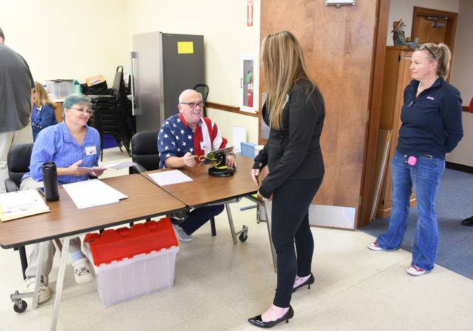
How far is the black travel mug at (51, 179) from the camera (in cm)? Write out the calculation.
Opposite edges: (48, 161), (52, 201)
True span ~ 20.9 cm
Span in pixels = sqrt((52 - 48)**2 + (201 - 161)**2) = 40 px
Focal length ~ 400 px
Distance from the camera = focal length * true span / span in pixels = 400 * 20.9 / 40 = 209.0 cm
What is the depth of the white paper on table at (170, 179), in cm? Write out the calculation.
Opposite edges: (147, 174), (192, 180)
True span ~ 28.7 cm
Span in pixels = sqrt((192 - 147)**2 + (180 - 174)**2) = 45 px
Distance from the camera = focal length * true span / span in pixels = 400 * 28.7 / 45 = 255.1 cm
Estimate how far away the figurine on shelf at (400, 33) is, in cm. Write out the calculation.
Opposite edges: (393, 21), (416, 48)
True span ~ 30.7 cm
Span in pixels = sqrt((416 - 393)**2 + (48 - 21)**2) = 35 px
Distance from the camera = focal length * true span / span in pixels = 400 * 30.7 / 35 = 350.9 cm
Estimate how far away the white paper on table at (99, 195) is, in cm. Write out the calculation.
Opposite edges: (62, 185), (127, 197)
True span ~ 36.4 cm
Span in pixels = sqrt((127 - 62)**2 + (197 - 185)**2) = 66 px
Distance from the camera = focal length * true span / span in pixels = 400 * 36.4 / 66 = 220.6 cm
